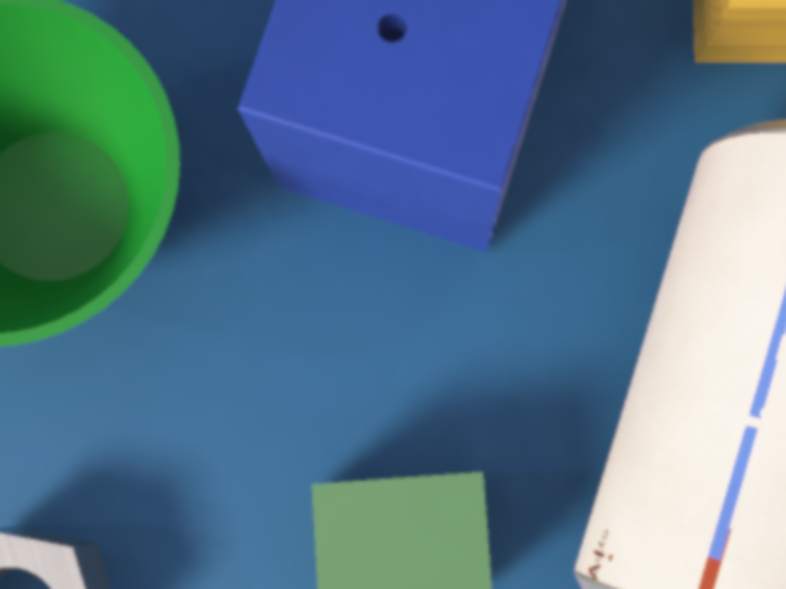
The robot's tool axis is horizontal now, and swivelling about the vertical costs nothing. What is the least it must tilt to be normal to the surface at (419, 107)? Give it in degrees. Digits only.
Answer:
90
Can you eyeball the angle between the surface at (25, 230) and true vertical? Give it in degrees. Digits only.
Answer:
90
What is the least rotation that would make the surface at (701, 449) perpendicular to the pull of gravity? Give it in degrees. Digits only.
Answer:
42
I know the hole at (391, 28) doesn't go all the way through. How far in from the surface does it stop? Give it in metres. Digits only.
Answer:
0.008
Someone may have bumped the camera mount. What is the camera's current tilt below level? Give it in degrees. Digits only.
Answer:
81
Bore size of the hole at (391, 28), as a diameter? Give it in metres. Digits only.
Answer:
0.006
